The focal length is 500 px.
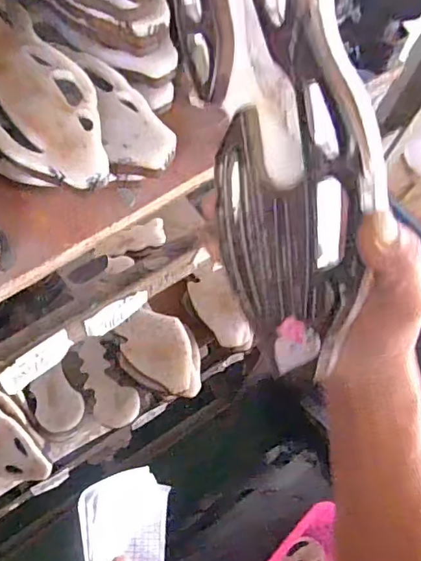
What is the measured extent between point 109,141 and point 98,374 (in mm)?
445

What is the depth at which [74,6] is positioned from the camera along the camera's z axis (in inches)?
19.81

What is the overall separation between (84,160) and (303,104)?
0.200 metres

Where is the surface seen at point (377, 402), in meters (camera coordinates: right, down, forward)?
(0.104, 0.081, 0.327)

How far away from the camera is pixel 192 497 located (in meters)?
1.207

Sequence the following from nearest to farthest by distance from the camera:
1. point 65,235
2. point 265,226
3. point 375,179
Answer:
1. point 375,179
2. point 265,226
3. point 65,235

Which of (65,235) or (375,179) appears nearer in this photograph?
(375,179)

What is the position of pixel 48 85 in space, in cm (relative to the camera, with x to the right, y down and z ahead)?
(-14.4, -16.4, 45.5)

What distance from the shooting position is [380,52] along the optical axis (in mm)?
602

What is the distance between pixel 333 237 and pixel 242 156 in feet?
0.242

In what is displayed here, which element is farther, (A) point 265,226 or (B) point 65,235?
(B) point 65,235

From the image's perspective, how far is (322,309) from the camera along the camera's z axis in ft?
1.004

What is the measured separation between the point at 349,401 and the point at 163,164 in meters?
0.264

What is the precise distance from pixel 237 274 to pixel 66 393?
0.525m

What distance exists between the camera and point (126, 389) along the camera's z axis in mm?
794

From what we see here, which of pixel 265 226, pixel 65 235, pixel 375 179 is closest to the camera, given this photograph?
pixel 375 179

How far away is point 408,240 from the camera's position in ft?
0.900

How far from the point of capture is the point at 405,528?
0.333 meters

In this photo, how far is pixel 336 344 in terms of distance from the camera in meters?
0.321

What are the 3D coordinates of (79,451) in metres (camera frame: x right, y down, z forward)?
(-0.228, 0.297, 0.803)

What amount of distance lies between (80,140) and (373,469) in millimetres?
338

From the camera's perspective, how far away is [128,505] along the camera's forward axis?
0.512 meters
